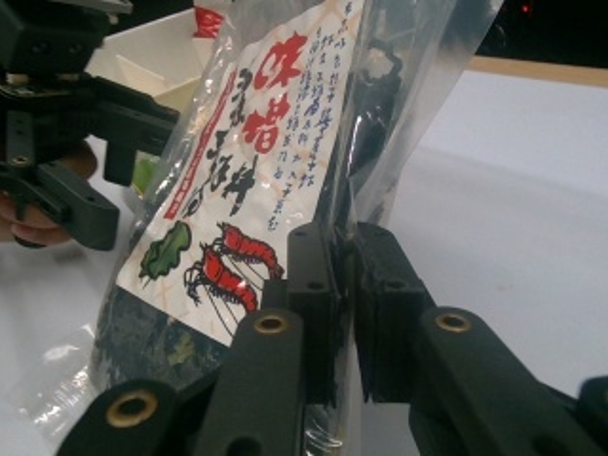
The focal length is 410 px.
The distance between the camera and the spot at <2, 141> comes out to 18.9 centimetres.
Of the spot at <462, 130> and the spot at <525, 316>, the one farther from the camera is the spot at <462, 130>.
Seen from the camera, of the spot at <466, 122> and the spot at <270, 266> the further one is the spot at <466, 122>.
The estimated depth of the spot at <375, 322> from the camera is 7.7 centimetres.
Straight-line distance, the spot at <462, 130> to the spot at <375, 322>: 30.4 centimetres.
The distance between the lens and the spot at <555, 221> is 23.7 centimetres.
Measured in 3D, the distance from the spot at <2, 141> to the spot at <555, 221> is 29.0 centimetres.
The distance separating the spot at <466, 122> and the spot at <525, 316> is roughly 20.7 centimetres.
